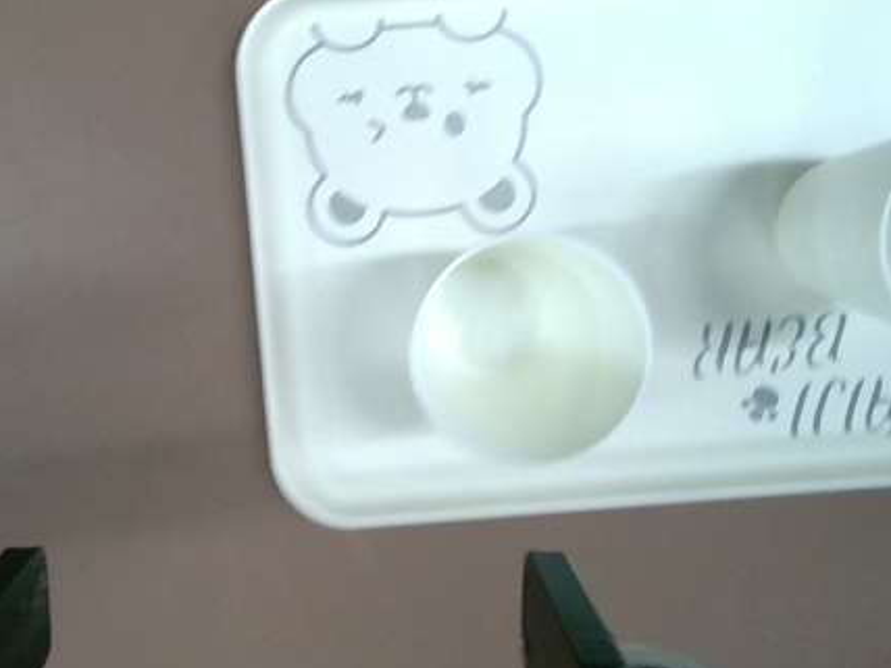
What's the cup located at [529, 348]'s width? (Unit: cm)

9.3 centimeters

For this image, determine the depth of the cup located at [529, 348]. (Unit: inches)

13.3 inches

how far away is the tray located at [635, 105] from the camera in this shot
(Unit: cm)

32.8 centimeters

